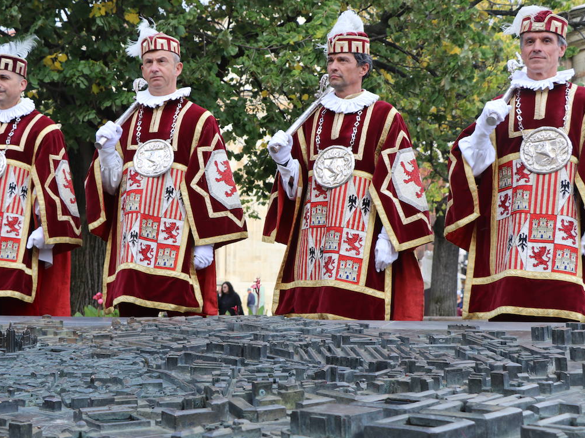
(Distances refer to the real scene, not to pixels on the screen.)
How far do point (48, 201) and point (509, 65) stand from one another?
3.51 meters

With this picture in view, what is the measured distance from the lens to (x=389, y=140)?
6605 millimetres

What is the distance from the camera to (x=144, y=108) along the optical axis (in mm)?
6981

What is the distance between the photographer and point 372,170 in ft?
21.8

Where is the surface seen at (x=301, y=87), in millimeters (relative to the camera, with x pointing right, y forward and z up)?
(88, 9300, 1304)

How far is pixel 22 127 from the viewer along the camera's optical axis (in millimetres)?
7262

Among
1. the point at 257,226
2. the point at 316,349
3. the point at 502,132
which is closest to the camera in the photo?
the point at 316,349

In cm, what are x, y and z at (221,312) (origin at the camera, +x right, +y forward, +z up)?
(-105, 1372, -138)

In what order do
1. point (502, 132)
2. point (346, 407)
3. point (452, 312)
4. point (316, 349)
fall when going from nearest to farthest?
1. point (346, 407)
2. point (316, 349)
3. point (502, 132)
4. point (452, 312)

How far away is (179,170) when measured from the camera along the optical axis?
22.2ft

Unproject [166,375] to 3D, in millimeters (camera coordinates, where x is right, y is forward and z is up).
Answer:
(-367, 2719, -459)

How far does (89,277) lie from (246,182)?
2375mm

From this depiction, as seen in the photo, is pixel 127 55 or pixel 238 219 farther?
pixel 127 55

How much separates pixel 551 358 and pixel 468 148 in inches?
127

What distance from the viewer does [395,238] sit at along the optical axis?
6297 millimetres

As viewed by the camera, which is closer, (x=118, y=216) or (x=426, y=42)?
(x=118, y=216)

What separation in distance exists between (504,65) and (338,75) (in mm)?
7138

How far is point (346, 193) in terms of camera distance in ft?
21.6

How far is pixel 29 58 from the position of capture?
8890 mm

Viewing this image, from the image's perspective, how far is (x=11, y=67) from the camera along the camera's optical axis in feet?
24.2

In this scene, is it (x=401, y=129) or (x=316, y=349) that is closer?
(x=316, y=349)

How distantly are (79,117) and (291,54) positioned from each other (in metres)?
2.14

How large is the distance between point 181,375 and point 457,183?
3.73m
